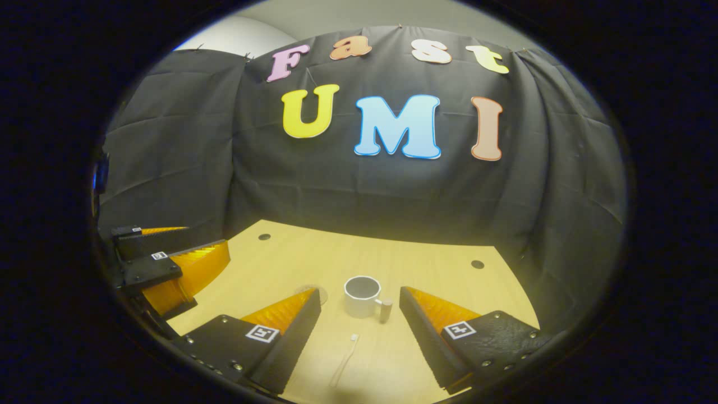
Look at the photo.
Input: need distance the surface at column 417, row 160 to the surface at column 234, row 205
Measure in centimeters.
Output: 102.4
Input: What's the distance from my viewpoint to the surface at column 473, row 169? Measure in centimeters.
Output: 61.0
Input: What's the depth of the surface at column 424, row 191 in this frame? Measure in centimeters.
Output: 69.7
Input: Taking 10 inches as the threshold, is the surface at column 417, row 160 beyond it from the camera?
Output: Yes.
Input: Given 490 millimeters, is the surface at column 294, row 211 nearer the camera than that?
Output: No.
